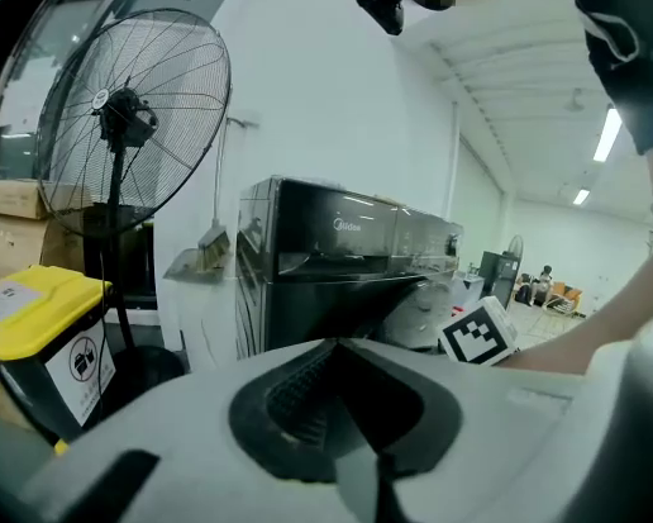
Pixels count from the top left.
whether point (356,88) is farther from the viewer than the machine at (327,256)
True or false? True
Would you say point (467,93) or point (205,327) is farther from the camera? Point (467,93)
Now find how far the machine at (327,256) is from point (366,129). About 46.5 inches
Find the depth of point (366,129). About 41.4 inches
